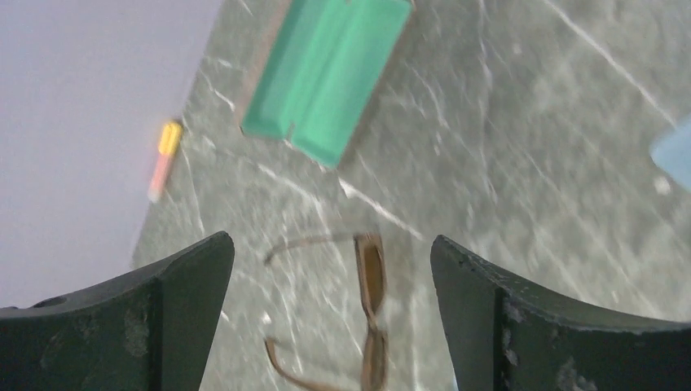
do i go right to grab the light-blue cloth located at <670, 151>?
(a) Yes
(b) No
a
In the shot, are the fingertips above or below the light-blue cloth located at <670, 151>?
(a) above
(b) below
b
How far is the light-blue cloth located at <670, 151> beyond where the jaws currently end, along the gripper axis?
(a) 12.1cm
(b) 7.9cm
b
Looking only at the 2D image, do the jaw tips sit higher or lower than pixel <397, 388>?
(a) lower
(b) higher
b
